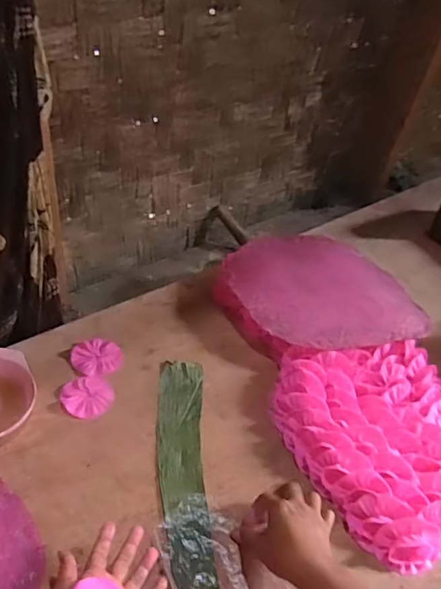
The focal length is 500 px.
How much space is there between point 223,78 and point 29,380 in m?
0.644

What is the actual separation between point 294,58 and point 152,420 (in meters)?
0.767

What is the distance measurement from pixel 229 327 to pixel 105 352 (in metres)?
0.218

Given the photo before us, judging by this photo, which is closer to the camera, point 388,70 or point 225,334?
point 225,334

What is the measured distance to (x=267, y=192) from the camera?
1.274 m

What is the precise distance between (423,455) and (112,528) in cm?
41.0

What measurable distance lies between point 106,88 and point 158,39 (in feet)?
0.348

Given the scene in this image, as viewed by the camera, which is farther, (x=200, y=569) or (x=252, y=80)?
(x=252, y=80)

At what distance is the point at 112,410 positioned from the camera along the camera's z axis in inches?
27.38

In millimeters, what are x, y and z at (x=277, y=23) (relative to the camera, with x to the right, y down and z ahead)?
(90, -450, 1026)

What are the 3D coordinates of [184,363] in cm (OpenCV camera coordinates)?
(-5.7, 11.2, 78.0)

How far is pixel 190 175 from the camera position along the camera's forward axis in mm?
1090

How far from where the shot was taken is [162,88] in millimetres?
938

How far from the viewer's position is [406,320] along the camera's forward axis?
0.868m

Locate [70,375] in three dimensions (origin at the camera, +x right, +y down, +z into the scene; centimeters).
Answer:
(-22.9, 12.5, 73.6)

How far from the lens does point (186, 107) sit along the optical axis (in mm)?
991

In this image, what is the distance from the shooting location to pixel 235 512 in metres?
0.586

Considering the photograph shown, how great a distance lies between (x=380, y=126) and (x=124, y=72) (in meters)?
0.684

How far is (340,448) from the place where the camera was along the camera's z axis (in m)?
0.648

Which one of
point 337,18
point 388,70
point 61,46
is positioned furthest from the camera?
point 388,70

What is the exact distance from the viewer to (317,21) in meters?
1.088

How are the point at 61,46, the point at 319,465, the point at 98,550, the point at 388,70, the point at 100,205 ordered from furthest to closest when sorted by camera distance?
the point at 388,70, the point at 100,205, the point at 61,46, the point at 319,465, the point at 98,550
